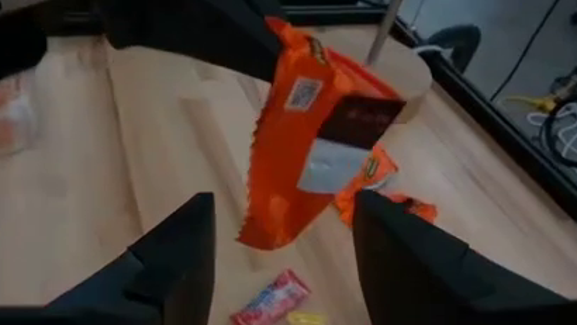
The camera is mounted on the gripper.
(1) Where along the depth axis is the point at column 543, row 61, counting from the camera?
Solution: The camera is 2591mm from the point at column 543, row 61.
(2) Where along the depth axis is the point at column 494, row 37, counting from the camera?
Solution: The camera is 2678mm from the point at column 494, row 37.
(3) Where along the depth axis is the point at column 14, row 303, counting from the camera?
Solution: The camera is 282mm from the point at column 14, row 303.
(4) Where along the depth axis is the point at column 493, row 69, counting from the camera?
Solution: The camera is 2413mm from the point at column 493, row 69.
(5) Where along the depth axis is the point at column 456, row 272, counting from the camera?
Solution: The camera is 71mm from the point at column 456, row 272.
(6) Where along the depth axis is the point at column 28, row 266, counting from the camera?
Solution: The camera is 300mm from the point at column 28, row 266.
